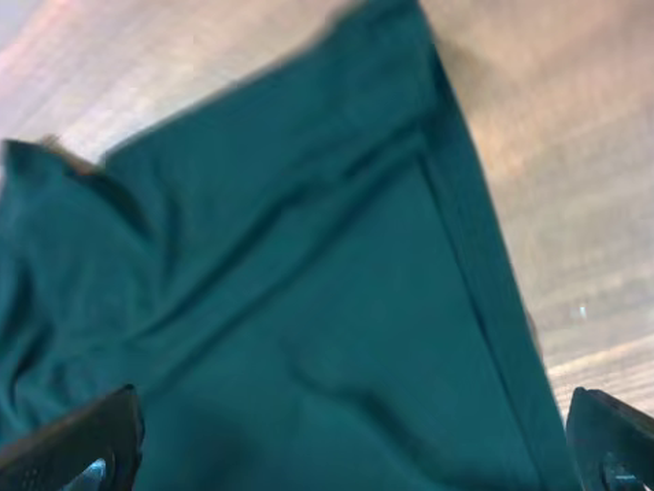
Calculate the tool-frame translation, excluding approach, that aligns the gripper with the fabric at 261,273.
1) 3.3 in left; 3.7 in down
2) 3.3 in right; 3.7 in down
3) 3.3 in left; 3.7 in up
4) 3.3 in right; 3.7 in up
1) 3.3 in left; 3.7 in down
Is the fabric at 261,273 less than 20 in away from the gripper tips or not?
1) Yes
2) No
1) Yes
